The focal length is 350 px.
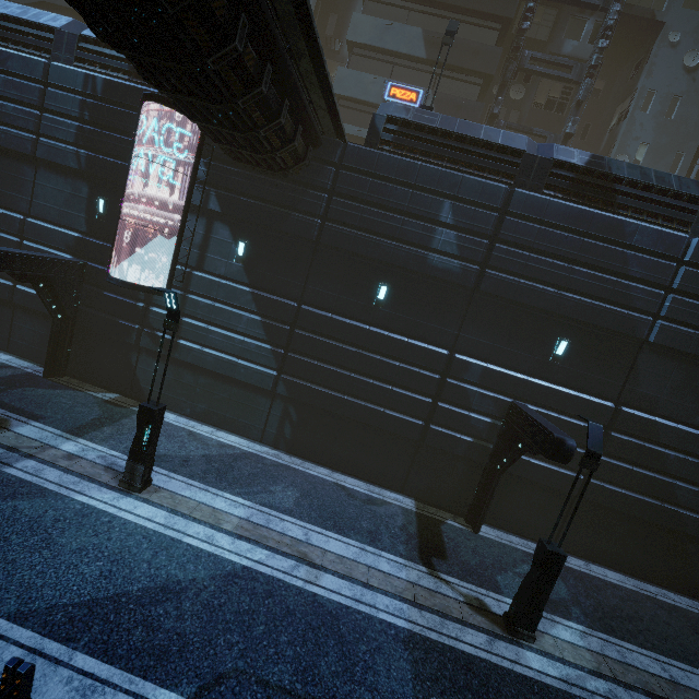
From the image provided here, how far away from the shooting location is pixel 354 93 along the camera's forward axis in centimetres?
2114

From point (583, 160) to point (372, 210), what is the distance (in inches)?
295

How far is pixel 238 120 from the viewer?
29.1ft

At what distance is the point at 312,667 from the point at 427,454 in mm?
8092

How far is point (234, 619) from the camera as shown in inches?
276

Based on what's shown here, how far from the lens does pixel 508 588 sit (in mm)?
10367

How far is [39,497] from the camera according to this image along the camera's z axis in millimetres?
8445

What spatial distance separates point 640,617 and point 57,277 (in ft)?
75.3

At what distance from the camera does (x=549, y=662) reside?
830cm

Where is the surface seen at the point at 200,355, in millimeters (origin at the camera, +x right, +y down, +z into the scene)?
(-5969, 240, 13992)

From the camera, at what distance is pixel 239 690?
5.88 metres

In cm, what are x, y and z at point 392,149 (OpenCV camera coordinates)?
(156, -724, 1263)

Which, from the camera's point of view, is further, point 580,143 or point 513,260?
point 580,143

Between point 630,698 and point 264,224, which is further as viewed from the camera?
point 264,224

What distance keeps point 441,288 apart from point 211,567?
35.5ft

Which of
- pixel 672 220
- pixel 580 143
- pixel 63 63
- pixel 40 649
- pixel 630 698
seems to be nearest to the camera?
pixel 40 649

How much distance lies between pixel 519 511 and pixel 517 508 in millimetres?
155

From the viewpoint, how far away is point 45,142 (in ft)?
45.2

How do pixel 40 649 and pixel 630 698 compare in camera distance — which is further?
pixel 630 698

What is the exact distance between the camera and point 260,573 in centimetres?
823

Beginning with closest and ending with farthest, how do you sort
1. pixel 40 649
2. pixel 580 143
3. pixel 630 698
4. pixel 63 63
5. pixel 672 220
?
pixel 40 649 < pixel 630 698 < pixel 672 220 < pixel 63 63 < pixel 580 143

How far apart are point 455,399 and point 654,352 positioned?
6.90 metres

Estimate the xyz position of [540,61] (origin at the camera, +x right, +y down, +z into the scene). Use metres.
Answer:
(11.43, -17.27, 20.97)
